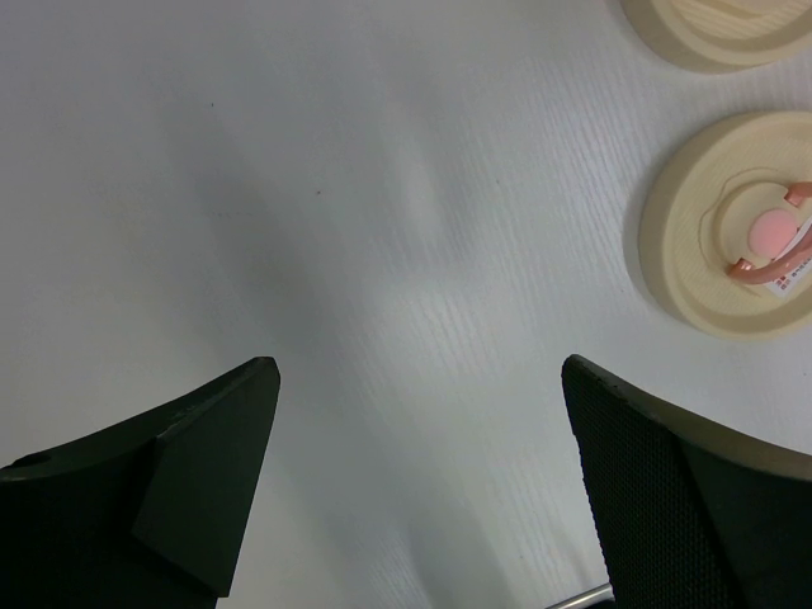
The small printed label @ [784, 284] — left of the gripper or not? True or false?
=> False
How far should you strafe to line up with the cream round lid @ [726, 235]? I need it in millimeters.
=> Right: 153 mm
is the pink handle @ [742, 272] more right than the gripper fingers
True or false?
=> True
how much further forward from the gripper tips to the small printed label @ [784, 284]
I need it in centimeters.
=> Approx. 9 cm
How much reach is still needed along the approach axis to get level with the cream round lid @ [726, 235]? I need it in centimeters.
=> Approx. 10 cm
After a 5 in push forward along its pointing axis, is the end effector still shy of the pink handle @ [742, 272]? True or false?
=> False
